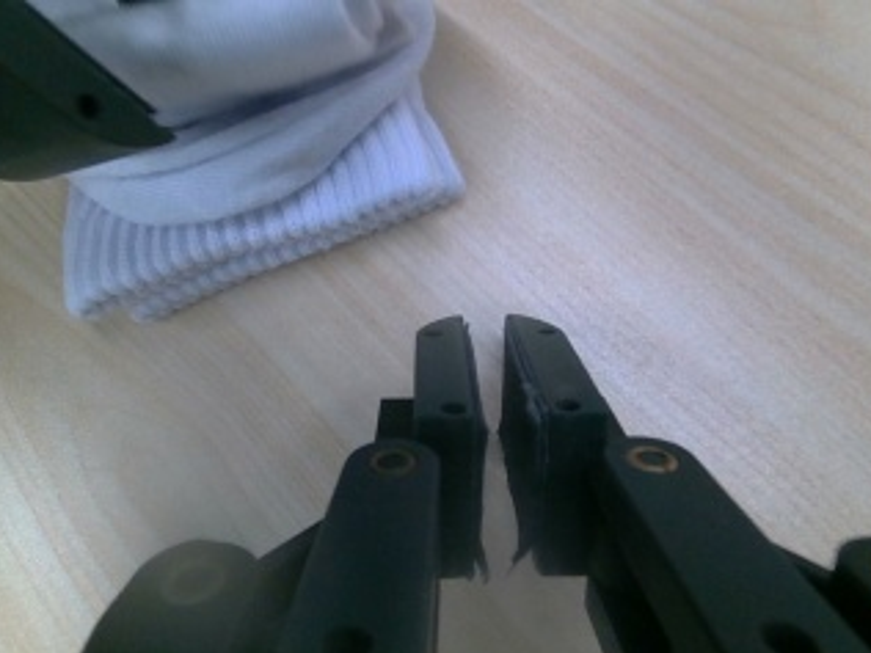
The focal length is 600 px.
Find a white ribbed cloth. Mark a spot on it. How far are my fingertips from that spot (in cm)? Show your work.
Where the fingertips would meet: pixel (479, 365), depth ≈ 11.2 cm
White ribbed cloth: pixel (147, 268), depth ≈ 11.5 cm
Ahead = object depth − fingertip depth = 11.5 − 11.2 = 0.3 cm
Right of the fingertips ≈ -6.3 cm
Down from the fingertips ≈ -1.8 cm
Total distance = √(ahead² + right² + down²) = √(0.3² + (-6.3)² + (-1.8)²) = 6.6 cm
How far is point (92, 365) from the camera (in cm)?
12.6
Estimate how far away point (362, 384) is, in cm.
11.9
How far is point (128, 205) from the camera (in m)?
0.11
